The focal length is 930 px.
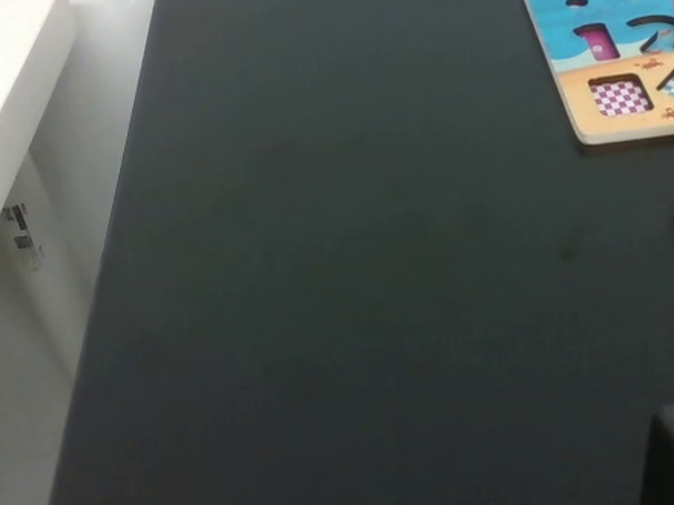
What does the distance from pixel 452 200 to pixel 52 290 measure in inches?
16.42

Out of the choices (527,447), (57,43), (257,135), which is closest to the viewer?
(527,447)

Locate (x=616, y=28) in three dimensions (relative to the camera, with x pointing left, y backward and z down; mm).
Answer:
(-159, -528, -128)

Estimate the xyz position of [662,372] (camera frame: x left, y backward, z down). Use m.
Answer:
(-0.118, -0.339, 0.044)

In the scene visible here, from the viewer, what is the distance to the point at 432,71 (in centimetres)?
52.7

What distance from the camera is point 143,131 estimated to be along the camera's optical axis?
1.700 ft

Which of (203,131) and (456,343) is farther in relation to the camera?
(203,131)

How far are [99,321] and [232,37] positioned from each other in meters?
0.254

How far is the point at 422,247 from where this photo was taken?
0.410 m

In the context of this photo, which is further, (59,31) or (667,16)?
(59,31)

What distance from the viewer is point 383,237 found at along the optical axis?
1.376 ft

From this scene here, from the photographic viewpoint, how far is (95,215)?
806 mm

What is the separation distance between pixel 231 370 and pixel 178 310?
46 mm

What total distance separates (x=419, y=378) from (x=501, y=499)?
0.198ft

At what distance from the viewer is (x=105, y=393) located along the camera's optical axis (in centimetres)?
36.9

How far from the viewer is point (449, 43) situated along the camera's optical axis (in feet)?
1.802

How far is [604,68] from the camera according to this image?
1.636ft

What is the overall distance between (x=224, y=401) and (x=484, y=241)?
13.3cm

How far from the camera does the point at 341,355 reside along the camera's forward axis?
0.367 metres

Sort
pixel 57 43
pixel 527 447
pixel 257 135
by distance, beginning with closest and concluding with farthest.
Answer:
pixel 527 447 < pixel 257 135 < pixel 57 43

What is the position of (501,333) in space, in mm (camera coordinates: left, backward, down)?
(-64, -364, 32)

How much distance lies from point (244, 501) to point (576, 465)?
0.369 feet

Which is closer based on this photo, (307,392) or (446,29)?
(307,392)
